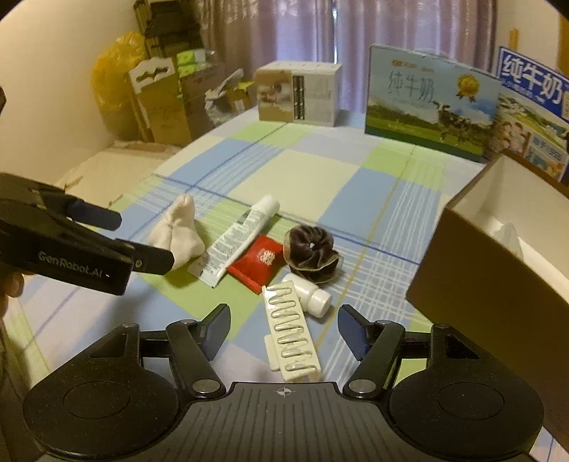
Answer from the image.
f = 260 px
the sock at 178,235 depth value: 266 mm
distance from camera to the spot at pixel 284,287: 217 mm
the box at 498,267 z distance from camera: 144 mm
